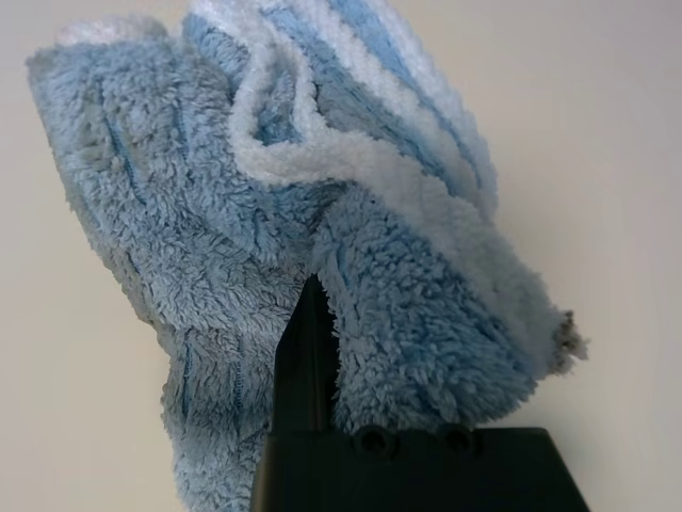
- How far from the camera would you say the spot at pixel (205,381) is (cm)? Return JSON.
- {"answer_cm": 11.4}
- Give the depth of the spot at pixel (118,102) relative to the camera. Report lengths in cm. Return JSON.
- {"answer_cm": 10.9}
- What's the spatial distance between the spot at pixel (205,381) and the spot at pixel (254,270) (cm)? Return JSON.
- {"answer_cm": 3.3}
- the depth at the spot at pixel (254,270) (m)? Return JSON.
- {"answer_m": 0.114}
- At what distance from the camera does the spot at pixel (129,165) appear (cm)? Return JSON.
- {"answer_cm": 11.0}
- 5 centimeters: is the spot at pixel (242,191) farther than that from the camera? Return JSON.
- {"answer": true}
